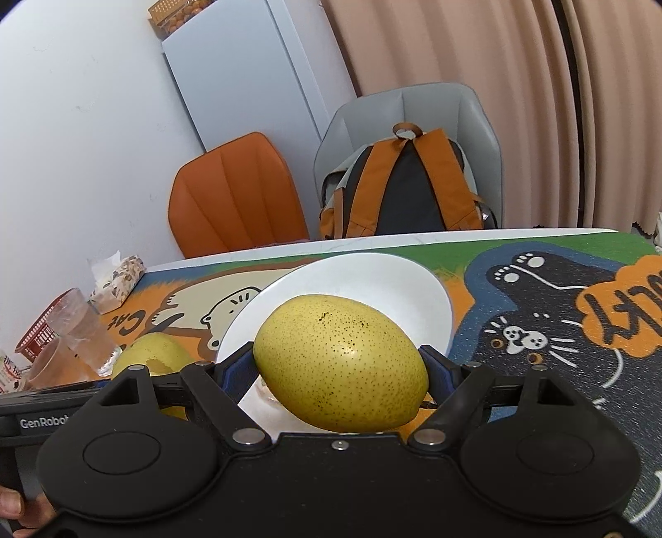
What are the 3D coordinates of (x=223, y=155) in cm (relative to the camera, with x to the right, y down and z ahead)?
(-42.3, -42.5, 100.6)

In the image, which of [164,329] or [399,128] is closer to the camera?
[164,329]

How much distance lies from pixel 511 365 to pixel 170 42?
4.533 feet

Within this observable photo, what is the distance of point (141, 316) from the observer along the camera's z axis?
18.44 inches

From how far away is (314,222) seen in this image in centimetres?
108.2

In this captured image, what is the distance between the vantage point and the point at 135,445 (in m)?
0.045

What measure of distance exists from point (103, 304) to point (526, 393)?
0.724 meters

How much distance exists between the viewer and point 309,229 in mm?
1075

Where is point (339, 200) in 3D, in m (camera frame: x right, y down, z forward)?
(-0.001, -0.158, 0.668)

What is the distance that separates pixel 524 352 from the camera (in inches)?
8.23

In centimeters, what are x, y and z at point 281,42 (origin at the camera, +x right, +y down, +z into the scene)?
(-18.7, -73.4, 77.3)

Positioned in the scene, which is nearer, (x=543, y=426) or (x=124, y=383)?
(x=543, y=426)

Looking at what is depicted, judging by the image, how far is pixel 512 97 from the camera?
1.012 meters

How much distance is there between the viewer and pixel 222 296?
42.7 cm

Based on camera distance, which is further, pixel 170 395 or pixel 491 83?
pixel 491 83

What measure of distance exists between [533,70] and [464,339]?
131.9 centimetres

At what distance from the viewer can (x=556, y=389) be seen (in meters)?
0.070

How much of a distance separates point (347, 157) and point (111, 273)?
64.0 cm

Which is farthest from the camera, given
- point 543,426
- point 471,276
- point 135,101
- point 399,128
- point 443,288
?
point 135,101

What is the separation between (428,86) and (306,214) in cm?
60.5

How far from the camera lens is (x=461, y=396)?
0.074 meters

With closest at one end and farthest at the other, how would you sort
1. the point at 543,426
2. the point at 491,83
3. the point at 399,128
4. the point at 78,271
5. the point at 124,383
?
1. the point at 543,426
2. the point at 124,383
3. the point at 399,128
4. the point at 78,271
5. the point at 491,83

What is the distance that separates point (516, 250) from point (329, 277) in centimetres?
21.3
